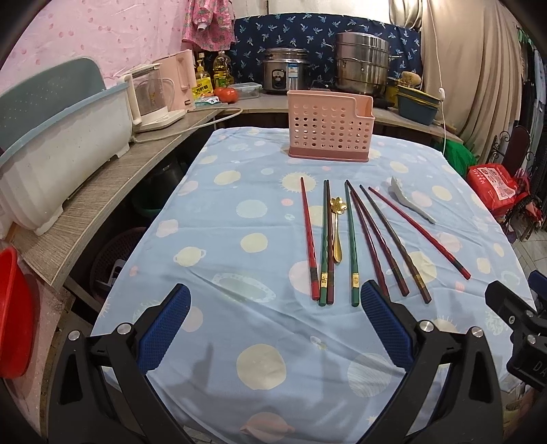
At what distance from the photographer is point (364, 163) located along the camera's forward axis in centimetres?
42.7

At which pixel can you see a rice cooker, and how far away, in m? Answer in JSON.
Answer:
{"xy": [285, 75], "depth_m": 0.837}

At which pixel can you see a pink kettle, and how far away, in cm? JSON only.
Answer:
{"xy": [177, 82], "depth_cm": 56.0}

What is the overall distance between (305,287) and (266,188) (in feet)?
0.654

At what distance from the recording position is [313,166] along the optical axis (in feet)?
1.361

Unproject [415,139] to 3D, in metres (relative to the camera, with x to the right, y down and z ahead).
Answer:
(0.665, -0.383, 0.767)

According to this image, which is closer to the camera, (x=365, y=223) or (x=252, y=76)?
(x=365, y=223)

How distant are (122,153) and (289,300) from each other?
50.7 cm

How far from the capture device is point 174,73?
1.742 ft

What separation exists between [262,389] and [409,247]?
9.88 inches

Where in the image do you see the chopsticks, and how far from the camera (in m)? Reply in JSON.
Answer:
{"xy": [352, 243], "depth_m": 0.260}

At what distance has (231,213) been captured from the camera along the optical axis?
0.319 m

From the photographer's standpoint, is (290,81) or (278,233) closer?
(278,233)

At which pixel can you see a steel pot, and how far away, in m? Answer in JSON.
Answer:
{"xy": [362, 70], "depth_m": 0.691}

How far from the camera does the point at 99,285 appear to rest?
400 mm

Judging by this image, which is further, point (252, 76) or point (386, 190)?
point (252, 76)

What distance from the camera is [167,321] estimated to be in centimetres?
8.0

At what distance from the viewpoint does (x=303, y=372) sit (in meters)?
0.154

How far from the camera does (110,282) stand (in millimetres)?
439

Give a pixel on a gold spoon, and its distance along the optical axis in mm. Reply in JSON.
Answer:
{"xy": [337, 232], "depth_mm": 279}

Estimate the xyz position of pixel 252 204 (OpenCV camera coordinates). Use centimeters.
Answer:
(-3.5, -2.8, 33.3)

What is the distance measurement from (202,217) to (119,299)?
0.590 feet
